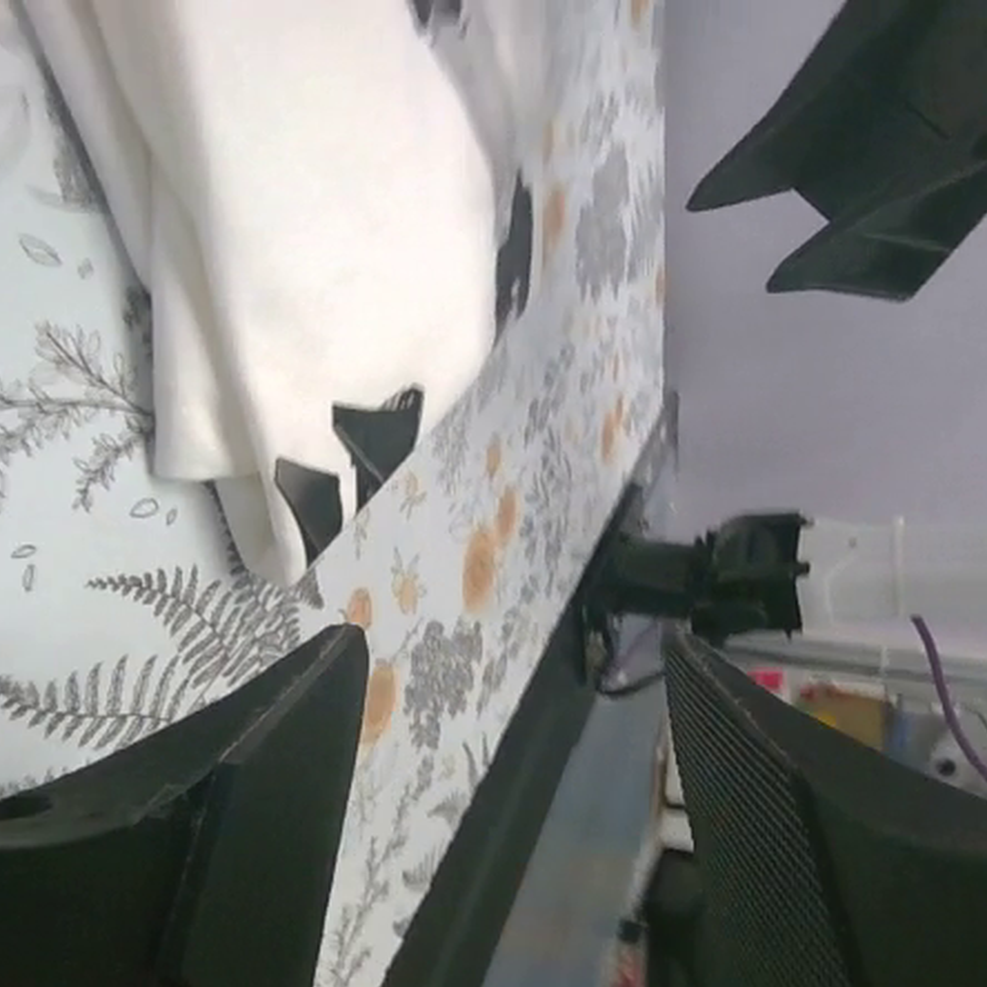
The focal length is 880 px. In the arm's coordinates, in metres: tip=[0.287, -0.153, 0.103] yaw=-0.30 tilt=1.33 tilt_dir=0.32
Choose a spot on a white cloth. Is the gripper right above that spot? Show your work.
White cloth: at (294, 172)
Going straight down, the gripper lands at: (49, 588)
Gap right in the image ≈ 0.059 m
Gap up in the image ≈ 0.085 m
Image right, in the arm's axes = (cos(yaw), sin(yaw)) = (cos(-0.30), sin(-0.30)) = (0.955, -0.296)
Image up, in the arm's axes = (-sin(yaw), cos(yaw)) = (0.296, 0.955)
Move = gap right × image right + gap up × image up = 0.059 × (0.955, -0.296) + 0.085 × (0.296, 0.955) = (0.082, 0.064) m
Goal = tip + move = (0.287, -0.153) + (0.082, 0.064) = (0.369, -0.089) m
Length of the move = √(0.082² + 0.064²) = 0.104 m
Lined up (within 0.02 m)? 0.104 ≥ 0.02, so no
